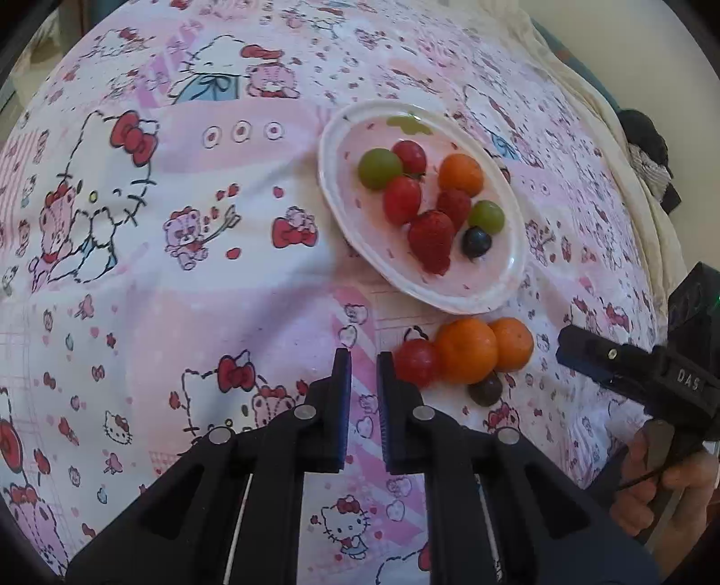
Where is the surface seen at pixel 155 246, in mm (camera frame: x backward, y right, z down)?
(-121, -114, -23)

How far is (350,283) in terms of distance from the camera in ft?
0.55

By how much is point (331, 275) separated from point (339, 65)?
0.22 m

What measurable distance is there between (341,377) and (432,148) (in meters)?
0.23

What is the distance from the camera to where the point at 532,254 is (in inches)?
9.98

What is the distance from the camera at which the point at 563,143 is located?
385 millimetres

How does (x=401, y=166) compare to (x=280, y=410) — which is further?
(x=401, y=166)

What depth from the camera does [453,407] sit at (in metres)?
0.16

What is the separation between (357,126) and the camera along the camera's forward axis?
0.633 ft

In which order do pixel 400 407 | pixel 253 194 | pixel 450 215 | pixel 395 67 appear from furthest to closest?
pixel 395 67 > pixel 450 215 > pixel 253 194 > pixel 400 407

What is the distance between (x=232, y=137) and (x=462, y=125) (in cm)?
22.6

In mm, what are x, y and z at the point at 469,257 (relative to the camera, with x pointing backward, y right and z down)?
(-217, 89, -26)

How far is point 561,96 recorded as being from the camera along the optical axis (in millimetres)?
544

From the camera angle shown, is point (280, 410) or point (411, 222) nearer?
point (280, 410)

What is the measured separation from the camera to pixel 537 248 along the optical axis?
259 mm

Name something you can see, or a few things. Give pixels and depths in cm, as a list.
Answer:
- white oval plate (504, 288): 19.8 cm
- red tomato (416, 362): 15.0 cm
- dark grape (486, 389): 16.7 cm

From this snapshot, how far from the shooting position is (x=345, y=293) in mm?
164

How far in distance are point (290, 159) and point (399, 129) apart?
0.12 m
